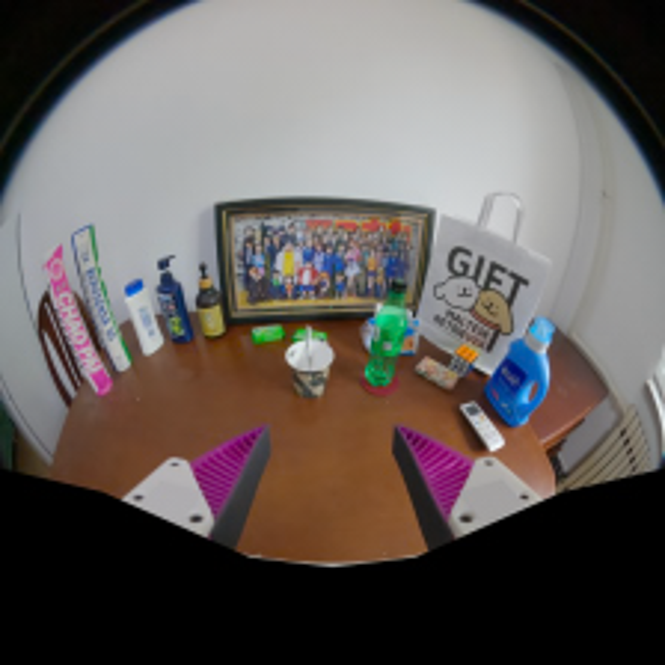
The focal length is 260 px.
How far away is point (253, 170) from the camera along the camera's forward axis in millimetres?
581

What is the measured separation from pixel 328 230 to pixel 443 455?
66.0 cm

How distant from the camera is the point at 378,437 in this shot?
1.520 feet

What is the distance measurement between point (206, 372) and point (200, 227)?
16.27 inches

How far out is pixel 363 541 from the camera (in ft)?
0.969

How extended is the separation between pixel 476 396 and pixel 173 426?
2.267 ft

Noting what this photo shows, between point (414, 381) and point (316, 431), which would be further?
point (414, 381)

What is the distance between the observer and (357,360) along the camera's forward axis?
2.110 ft

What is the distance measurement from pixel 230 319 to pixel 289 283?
0.664 ft

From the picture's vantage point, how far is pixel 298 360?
546 mm

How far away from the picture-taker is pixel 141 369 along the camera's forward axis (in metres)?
0.547

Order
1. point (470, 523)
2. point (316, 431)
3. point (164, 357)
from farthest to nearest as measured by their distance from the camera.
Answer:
point (164, 357), point (316, 431), point (470, 523)

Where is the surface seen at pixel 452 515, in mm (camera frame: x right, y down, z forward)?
(40, 62, 63)

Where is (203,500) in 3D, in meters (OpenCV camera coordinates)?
(-0.047, 0.061, 0.069)

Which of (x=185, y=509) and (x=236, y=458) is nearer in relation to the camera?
(x=185, y=509)

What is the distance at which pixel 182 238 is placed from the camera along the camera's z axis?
64.1 centimetres

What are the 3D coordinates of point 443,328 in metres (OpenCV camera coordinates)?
(0.305, -0.010, 0.671)

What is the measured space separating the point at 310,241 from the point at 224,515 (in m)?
0.681

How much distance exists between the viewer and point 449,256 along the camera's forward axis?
0.588 metres

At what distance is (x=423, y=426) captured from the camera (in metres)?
0.487

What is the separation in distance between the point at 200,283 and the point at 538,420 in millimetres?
994

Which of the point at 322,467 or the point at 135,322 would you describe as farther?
the point at 135,322

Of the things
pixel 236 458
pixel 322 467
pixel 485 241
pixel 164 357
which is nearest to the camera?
pixel 236 458
